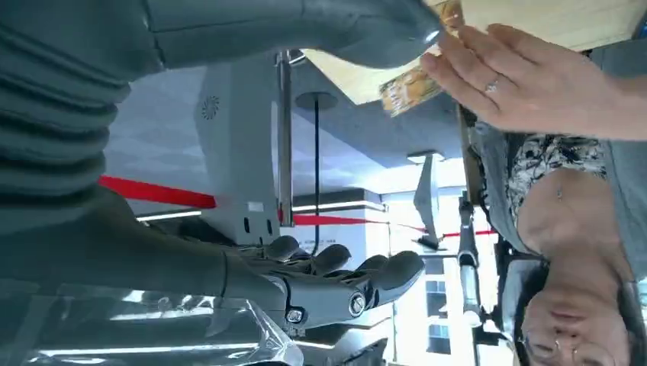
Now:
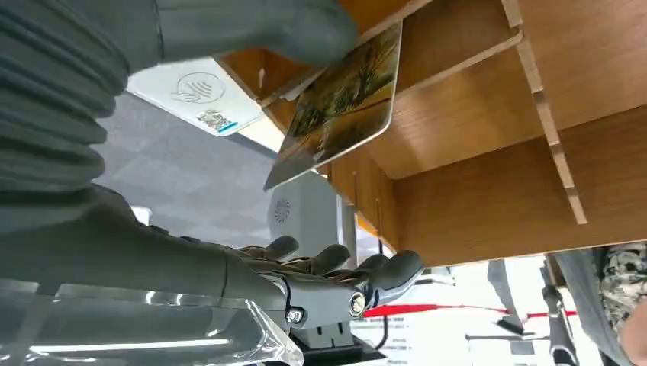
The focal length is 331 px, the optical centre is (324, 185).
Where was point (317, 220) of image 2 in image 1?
[249, 120]
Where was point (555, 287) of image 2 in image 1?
[470, 204]
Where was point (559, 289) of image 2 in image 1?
[473, 205]
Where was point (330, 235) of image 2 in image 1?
[263, 137]
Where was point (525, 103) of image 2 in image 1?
out of view
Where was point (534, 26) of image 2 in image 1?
out of view
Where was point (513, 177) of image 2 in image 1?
out of view
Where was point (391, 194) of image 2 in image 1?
out of view
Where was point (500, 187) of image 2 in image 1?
out of view
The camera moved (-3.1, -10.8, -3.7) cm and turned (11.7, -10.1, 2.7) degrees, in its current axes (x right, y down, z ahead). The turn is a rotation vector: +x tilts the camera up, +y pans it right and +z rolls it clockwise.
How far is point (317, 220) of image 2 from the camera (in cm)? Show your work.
Match in image 1: (249, 120)
Lens distortion: small
Without the rotation = (249, 120) rotated by (-11.7, 10.1, -2.7) degrees = (308, 191)
Parallax in y = 191 - 220 = -29 px
Pixels from centre = 191 - 185 = 6 px
Depth = (focal length × move down - pixels from centre × move ahead) / parallax = (331 × (-10.8) - 6 × (-3.7)) / (-29) = (-3574.8 - (-22.2)) / (-29) = -3552.6 / (-29) = 122.5 cm
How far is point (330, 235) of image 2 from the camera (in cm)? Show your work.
Match in image 1: (263, 137)
Lens distortion: small
Without the rotation = (263, 137) rotated by (-11.7, 10.1, -2.7) degrees = (322, 207)
Parallax in y = 207 - 235 = -28 px
Pixels from centre = 207 - 185 = 22 px
Depth = (focal length × move down - pixels from centre × move ahead) / parallax = (331 × (-10.8) - 22 × (-3.7)) / (-28) = (-3574.8 - (-81.4)) / (-28) = -3493.4 / (-28) = 124.8 cm
